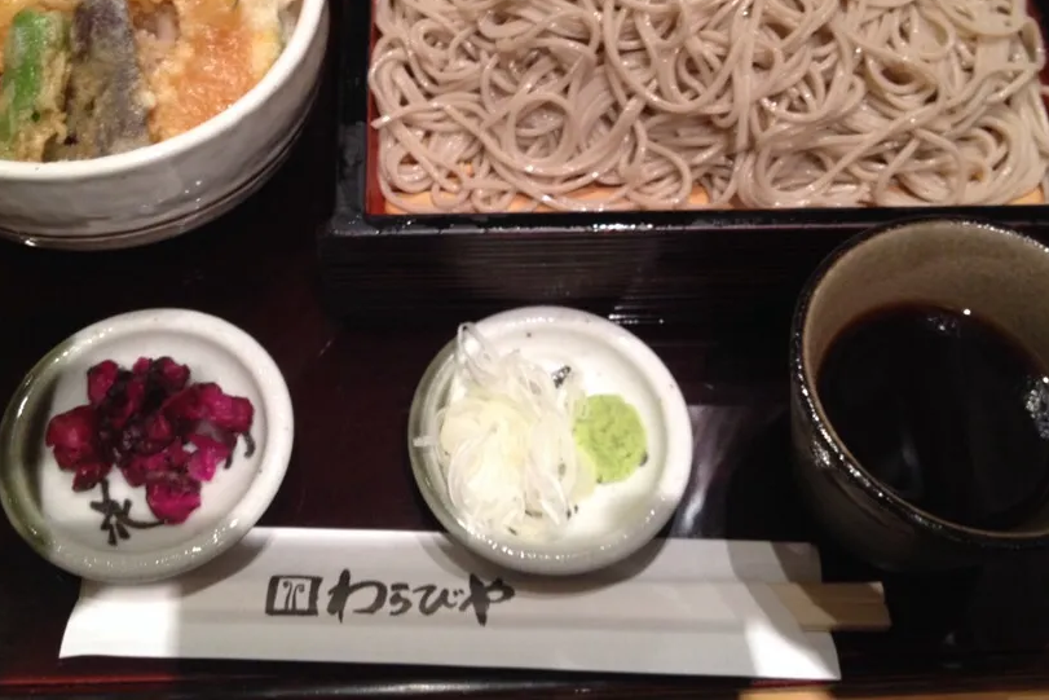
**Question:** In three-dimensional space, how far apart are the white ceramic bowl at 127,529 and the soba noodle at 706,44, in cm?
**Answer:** 21.7 centimeters

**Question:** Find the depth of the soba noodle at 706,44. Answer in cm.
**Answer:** 41.5 centimeters

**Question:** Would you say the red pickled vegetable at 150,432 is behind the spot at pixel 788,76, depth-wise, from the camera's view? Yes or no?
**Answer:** no

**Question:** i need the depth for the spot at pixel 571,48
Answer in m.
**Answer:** 0.416 meters

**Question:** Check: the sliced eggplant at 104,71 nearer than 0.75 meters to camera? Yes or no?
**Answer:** yes

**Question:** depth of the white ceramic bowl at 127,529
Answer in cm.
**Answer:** 35.1 centimeters

